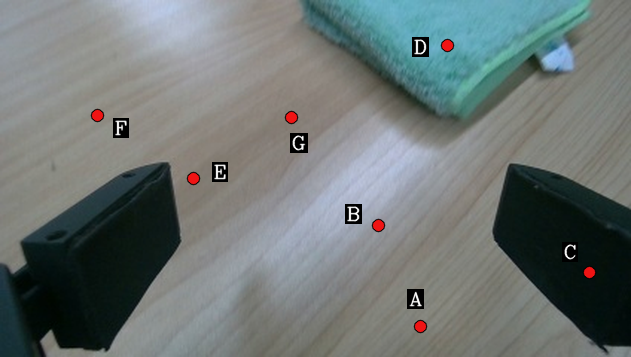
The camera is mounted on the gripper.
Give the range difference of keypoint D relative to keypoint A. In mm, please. Taking keypoint A as the reference, keypoint D is farther away by 36 mm.
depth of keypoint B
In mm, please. Seen from the camera, keypoint B lies at a depth of 143 mm.
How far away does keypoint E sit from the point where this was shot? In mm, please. The distance from the camera to keypoint E is 157 mm.
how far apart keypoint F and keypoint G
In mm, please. Measured point to point, keypoint F and keypoint G are 108 mm apart.
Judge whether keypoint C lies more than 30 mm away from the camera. yes
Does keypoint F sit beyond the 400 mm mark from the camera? no
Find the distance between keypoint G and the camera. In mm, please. Keypoint G sits 171 mm from the camera.
